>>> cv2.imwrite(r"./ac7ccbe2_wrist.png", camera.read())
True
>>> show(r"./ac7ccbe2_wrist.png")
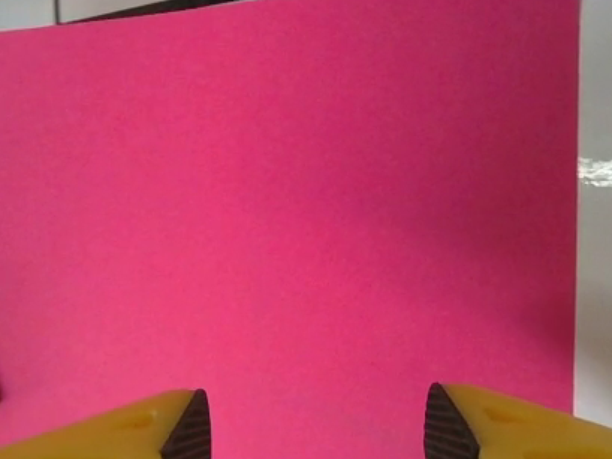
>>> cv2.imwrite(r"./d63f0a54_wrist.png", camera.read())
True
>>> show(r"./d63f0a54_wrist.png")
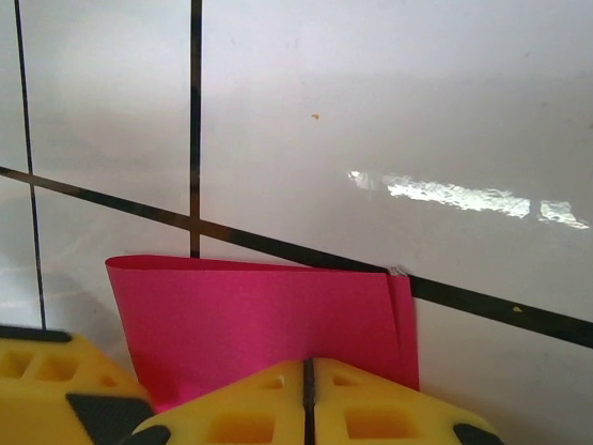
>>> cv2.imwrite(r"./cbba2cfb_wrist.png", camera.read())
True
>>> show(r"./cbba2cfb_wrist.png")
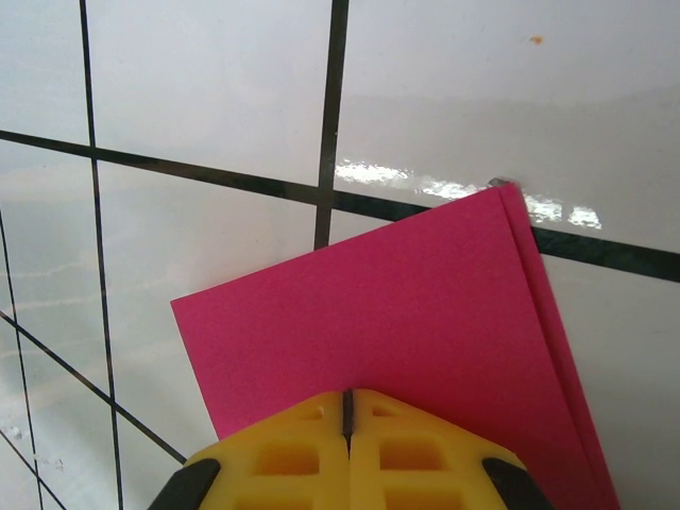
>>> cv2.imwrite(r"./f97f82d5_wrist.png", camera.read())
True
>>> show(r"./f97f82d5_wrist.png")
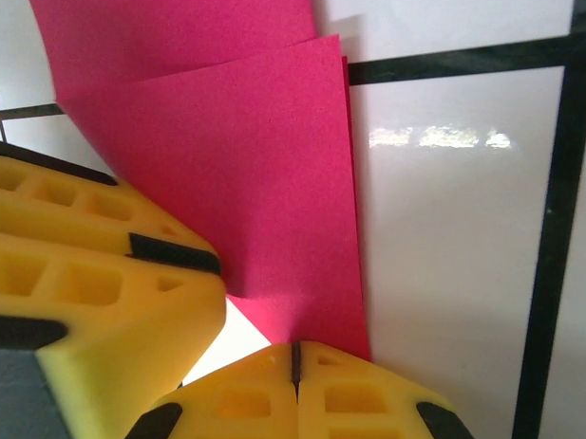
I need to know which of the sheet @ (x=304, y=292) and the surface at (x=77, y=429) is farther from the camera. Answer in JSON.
{"estimate": "sheet @ (x=304, y=292)"}

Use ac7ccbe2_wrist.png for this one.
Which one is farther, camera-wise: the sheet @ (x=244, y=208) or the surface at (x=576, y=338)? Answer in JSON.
{"estimate": "sheet @ (x=244, y=208)"}

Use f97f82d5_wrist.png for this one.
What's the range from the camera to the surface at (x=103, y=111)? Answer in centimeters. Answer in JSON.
{"estimate_cm": 10.6}

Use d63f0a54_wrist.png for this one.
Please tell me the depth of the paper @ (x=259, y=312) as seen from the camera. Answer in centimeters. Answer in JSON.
{"estimate_cm": 9.9}

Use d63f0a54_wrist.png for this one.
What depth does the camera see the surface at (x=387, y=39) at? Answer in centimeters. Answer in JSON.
{"estimate_cm": 7.3}

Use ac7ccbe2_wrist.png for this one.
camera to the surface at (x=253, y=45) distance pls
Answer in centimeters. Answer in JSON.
{"estimate_cm": 13.9}

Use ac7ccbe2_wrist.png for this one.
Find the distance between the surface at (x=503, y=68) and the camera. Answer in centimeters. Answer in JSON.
{"estimate_cm": 10.3}

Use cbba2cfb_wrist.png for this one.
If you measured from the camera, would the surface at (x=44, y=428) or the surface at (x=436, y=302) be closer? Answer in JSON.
{"estimate": "surface at (x=436, y=302)"}

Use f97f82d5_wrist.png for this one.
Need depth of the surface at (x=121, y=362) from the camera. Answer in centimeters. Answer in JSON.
{"estimate_cm": 6.2}

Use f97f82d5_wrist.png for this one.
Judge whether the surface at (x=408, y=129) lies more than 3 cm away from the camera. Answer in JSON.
{"estimate": true}

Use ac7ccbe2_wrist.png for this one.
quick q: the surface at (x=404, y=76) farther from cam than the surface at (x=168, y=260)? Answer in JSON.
{"estimate": false}

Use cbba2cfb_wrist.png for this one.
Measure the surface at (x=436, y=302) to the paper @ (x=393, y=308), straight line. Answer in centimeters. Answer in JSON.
{"estimate_cm": 0.9}

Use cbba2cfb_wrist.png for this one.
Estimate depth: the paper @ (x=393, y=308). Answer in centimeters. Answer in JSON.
{"estimate_cm": 8.1}

